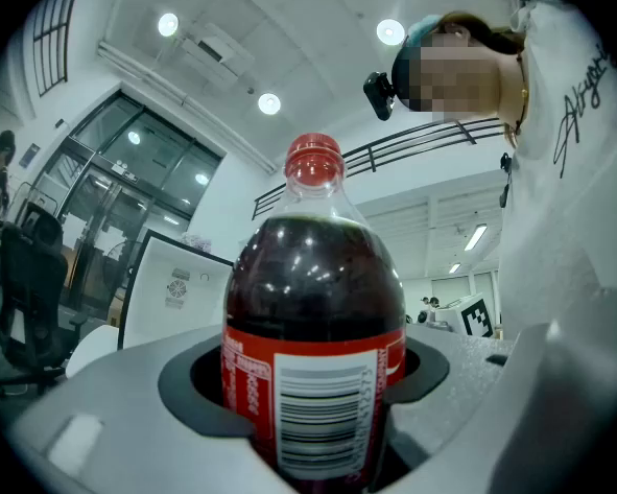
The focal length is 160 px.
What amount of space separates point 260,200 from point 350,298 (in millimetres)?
4065

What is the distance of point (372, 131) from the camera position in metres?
2.378

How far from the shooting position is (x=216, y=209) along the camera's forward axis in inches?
124.56

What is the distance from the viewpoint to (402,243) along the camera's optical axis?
3.190m

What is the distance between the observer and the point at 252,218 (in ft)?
12.349

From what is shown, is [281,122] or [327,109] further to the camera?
[281,122]

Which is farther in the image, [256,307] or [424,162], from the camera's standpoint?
[424,162]

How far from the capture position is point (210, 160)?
3325 millimetres

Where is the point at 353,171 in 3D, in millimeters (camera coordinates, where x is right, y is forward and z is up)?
(728, 2355, 1224)

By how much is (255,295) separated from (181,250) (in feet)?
2.193

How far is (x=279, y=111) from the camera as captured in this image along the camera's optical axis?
9.146 feet

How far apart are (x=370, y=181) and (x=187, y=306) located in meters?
2.435

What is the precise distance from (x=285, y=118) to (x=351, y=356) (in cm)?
413.9

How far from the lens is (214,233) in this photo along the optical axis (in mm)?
3096

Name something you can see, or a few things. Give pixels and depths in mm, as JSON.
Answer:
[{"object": "bottle", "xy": [316, 324], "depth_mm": 58}]

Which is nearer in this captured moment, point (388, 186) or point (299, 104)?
point (388, 186)

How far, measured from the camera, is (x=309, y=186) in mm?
85

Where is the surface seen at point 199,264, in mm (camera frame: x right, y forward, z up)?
(-528, 678, -88)
